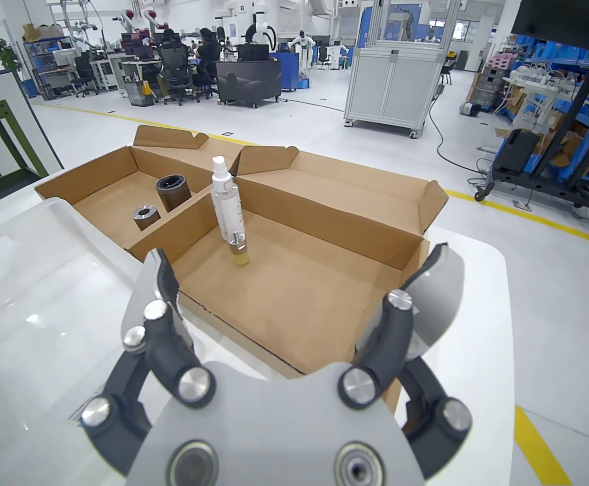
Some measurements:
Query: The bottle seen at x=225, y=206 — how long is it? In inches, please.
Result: approx. 4.6 in
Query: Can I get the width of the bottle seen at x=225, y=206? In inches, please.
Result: approx. 1.4 in
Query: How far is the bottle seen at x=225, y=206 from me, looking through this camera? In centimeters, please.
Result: approx. 31.7 cm
